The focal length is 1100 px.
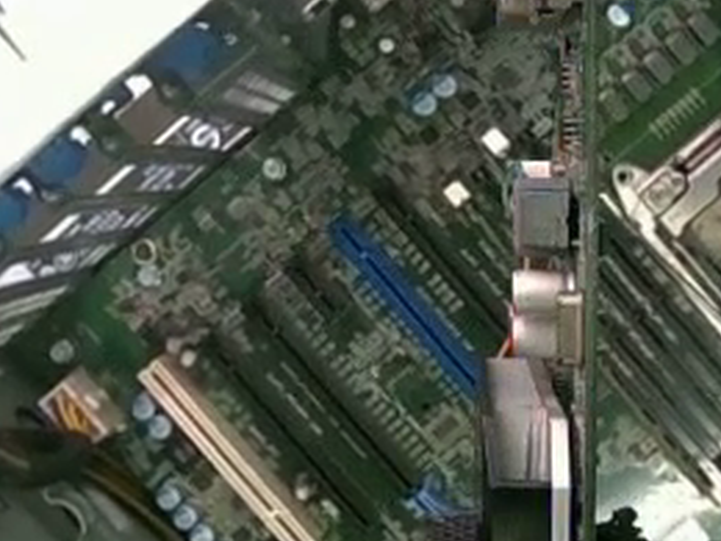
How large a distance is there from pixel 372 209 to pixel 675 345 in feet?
0.385

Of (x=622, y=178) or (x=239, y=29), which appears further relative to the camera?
(x=622, y=178)

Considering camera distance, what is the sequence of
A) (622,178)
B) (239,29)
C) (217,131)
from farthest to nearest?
(622,178), (217,131), (239,29)

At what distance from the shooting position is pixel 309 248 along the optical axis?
0.391 m

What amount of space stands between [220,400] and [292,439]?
0.030 meters

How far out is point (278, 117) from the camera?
38.9 centimetres

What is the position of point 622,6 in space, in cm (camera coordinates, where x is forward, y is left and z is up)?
(36.7, -9.1, 9.1)

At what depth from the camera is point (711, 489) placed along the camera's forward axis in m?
0.383

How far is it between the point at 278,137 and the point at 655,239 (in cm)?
13.8

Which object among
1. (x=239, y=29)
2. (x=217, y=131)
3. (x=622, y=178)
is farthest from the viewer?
(x=622, y=178)

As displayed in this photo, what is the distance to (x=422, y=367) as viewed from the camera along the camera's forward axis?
0.390 metres

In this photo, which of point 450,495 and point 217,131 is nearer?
point 217,131

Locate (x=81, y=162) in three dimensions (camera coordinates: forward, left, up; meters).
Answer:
(0.277, 0.068, 0.027)

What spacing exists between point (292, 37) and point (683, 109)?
5.50 inches

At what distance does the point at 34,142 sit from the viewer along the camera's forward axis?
24.4cm

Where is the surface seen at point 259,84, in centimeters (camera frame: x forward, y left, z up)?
(32.1, 2.9, 5.4)

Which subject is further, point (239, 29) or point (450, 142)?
point (450, 142)

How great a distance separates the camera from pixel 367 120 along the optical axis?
38.5cm

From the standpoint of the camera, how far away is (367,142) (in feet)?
1.266

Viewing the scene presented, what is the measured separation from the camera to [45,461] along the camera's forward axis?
13.59 inches

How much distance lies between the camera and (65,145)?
0.885 feet

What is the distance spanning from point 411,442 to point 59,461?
0.389 ft
